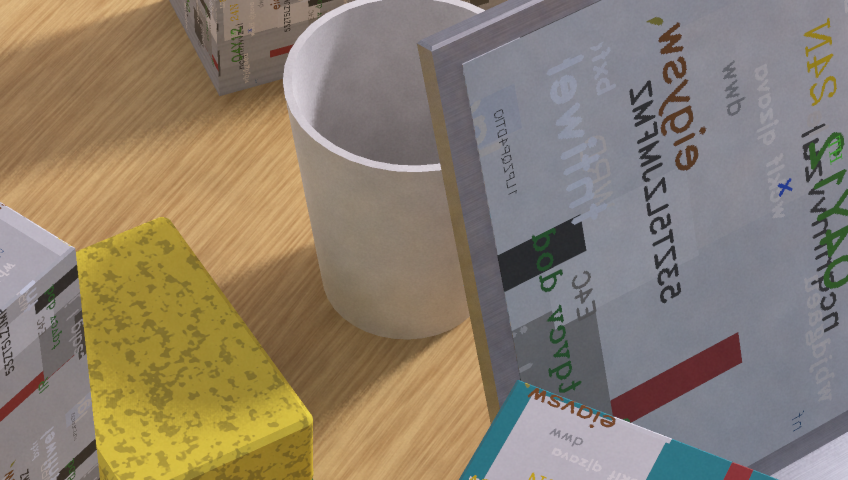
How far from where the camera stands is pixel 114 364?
907mm

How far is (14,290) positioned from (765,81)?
0.257 m

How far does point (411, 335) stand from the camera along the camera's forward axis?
969mm

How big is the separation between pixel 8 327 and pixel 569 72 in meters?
0.187

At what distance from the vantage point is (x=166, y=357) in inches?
35.81

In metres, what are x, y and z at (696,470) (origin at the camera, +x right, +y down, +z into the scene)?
(0.056, 0.048, 0.556)

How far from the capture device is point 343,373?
3.148 feet

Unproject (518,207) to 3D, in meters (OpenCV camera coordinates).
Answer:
(0.029, -0.010, 0.813)

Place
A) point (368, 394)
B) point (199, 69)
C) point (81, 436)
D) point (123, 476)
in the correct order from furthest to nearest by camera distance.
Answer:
point (199, 69) → point (368, 394) → point (123, 476) → point (81, 436)

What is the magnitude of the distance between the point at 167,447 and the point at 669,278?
17.4 centimetres

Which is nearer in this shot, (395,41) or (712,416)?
(712,416)

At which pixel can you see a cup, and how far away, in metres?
(364, 201), 0.905 metres

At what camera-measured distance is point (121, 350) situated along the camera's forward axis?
35.87 inches

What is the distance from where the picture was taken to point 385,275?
3.079ft

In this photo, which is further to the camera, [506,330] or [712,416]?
[712,416]

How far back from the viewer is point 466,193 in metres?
0.800

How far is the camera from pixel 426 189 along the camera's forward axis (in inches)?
35.25

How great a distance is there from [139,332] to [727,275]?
202mm
